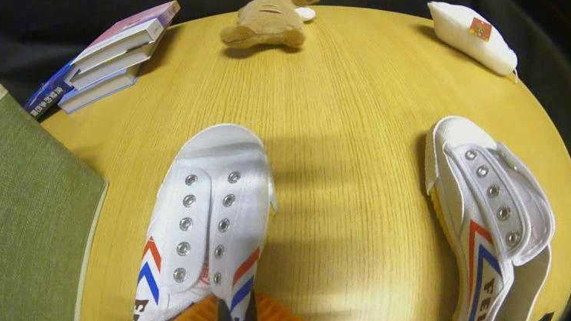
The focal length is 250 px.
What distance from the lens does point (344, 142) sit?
0.226 m

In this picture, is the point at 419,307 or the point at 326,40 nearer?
the point at 419,307

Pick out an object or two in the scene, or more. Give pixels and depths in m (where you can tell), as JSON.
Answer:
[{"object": "green fabric storage box", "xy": [8, 249]}, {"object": "white canvas shoe", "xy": [208, 218], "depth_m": 0.148}, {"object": "brown plush toy", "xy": [270, 21], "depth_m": 0.308}, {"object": "wooden table", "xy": [349, 142], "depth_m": 0.226}, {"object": "white pouch", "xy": [475, 36]}]

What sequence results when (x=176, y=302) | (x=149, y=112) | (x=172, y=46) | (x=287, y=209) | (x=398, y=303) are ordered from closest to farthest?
(x=176, y=302), (x=398, y=303), (x=287, y=209), (x=149, y=112), (x=172, y=46)

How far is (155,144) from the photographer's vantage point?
0.834 feet

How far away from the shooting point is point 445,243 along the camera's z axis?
159 mm

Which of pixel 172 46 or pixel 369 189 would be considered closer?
pixel 369 189

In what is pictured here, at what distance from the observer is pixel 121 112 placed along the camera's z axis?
307 mm

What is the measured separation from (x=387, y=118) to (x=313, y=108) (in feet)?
0.254

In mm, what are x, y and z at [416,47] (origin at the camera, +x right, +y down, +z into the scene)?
(226, -221, 333)

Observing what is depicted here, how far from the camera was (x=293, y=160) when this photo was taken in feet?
0.720

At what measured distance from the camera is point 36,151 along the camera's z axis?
130 mm

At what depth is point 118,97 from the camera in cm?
33.6

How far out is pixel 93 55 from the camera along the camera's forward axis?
0.903 feet

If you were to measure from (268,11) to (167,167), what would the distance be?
11.70 inches

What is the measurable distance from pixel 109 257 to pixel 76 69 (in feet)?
1.292

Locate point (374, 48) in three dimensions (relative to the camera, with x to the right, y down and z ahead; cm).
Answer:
(14.2, -19.8, 33.1)

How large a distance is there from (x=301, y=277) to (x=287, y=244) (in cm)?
3.0
